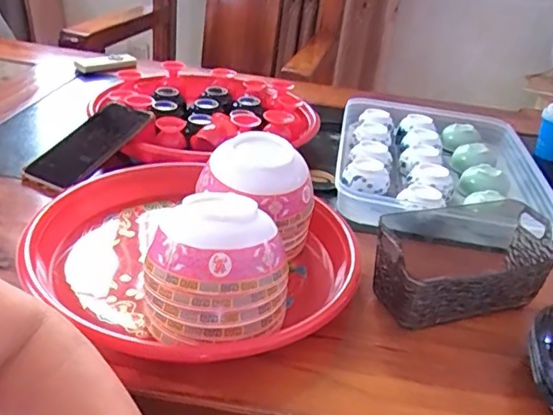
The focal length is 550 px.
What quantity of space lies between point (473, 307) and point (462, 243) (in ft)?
0.480

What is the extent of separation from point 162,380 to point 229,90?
56.4 cm

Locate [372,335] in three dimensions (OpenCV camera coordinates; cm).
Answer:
(8.1, 10.7, 45.7)

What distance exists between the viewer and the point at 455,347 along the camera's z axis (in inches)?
17.73

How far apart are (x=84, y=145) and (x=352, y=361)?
1.345ft

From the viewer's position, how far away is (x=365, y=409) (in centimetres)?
38.5

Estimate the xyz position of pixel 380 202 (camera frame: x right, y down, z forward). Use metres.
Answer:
(0.115, -0.006, 0.603)

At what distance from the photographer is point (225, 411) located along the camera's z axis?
0.382 meters

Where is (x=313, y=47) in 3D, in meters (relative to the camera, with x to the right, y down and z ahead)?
(0.145, -0.634, 2.156)

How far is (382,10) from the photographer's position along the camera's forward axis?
2093mm

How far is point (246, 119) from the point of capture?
2.234 feet

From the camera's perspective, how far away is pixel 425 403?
0.394 meters

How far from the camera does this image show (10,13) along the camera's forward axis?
209.7 centimetres

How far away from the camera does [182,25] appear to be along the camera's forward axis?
2.041 m

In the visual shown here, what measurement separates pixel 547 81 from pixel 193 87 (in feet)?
6.292

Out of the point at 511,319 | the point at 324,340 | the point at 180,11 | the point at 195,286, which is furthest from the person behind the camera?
the point at 180,11

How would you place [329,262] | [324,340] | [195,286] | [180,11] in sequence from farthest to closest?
[180,11] → [329,262] → [324,340] → [195,286]

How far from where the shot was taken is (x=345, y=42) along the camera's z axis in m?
2.433

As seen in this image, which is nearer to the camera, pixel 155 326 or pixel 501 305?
pixel 155 326

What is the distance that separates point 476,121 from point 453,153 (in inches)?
4.48

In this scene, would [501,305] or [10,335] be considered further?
[501,305]

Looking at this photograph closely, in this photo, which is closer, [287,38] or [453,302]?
[453,302]

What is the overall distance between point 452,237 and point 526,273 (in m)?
0.135
